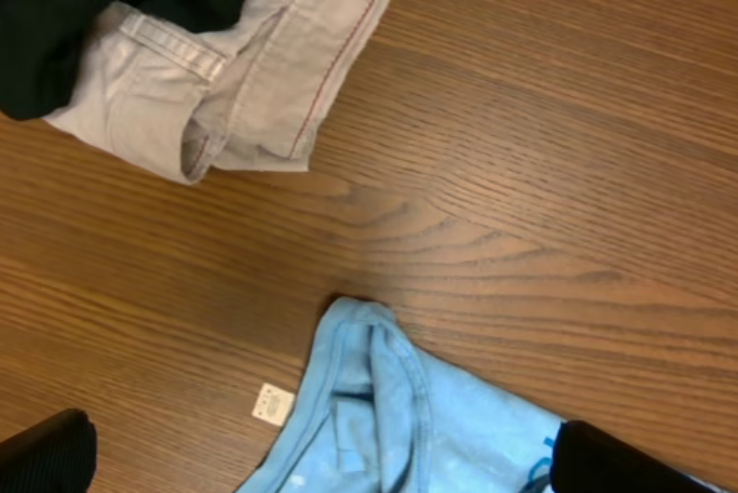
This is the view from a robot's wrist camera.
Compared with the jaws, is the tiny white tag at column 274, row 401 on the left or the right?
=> Left.
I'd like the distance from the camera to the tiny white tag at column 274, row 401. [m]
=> 0.332 m.
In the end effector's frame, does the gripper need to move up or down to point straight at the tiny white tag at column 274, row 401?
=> Down.
